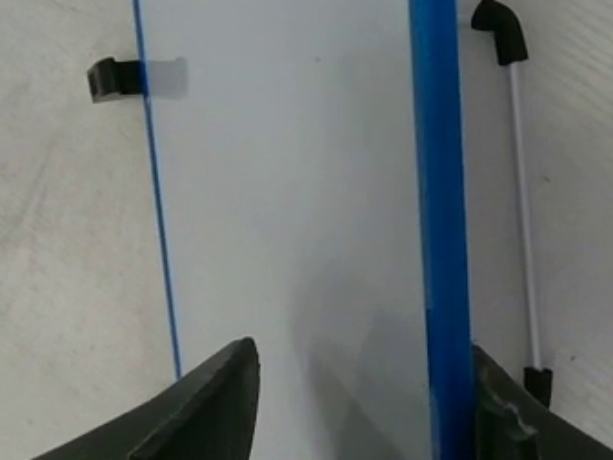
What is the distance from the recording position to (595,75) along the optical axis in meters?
0.248

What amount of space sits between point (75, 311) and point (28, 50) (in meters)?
0.120

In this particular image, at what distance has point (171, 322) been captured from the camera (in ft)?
1.075

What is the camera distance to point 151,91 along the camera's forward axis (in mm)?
302

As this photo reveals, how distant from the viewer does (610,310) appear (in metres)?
0.256

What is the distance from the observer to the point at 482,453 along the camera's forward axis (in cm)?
10.5

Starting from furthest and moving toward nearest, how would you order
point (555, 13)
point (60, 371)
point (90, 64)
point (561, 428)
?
1. point (60, 371)
2. point (90, 64)
3. point (555, 13)
4. point (561, 428)

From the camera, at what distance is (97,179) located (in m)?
0.331

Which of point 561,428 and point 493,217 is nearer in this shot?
point 561,428

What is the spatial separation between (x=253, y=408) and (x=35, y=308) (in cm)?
24.4

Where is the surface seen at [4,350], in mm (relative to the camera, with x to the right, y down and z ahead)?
(-148, 60, 366)

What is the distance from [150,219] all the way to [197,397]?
0.224 meters

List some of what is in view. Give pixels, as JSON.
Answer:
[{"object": "board", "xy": [293, 195]}]

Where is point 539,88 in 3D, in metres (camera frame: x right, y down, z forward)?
(0.085, -0.052, 0.256)

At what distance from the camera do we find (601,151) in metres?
0.251

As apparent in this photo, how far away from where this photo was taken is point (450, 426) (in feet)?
0.382

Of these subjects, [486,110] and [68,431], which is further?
[68,431]

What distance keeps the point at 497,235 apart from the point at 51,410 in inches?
9.28
